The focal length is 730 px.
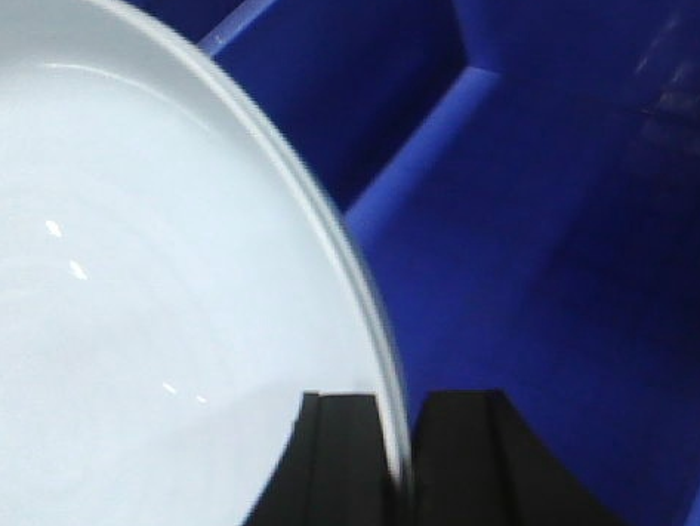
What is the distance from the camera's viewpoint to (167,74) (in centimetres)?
12.7

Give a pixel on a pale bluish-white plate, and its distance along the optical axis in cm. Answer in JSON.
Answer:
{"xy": [89, 328], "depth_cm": 15.1}

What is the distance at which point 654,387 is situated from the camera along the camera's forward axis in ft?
1.358

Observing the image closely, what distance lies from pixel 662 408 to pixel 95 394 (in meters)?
0.344

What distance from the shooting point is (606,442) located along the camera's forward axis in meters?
0.400

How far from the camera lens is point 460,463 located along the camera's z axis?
9.3 cm

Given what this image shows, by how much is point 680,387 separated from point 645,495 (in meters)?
0.068

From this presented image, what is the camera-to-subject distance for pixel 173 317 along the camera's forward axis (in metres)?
0.144

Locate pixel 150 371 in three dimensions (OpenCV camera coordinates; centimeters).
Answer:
(-3.9, 2.1, 14.7)

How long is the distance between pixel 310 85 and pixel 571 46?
212 millimetres

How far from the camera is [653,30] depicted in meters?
0.511

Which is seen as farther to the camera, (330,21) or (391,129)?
(391,129)

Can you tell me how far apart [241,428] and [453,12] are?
54.4 centimetres

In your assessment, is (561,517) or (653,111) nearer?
(561,517)

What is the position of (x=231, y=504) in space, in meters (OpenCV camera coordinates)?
(-0.022, 0.045, 0.140)

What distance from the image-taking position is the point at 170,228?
142 mm

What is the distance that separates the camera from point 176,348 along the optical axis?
5.70 inches
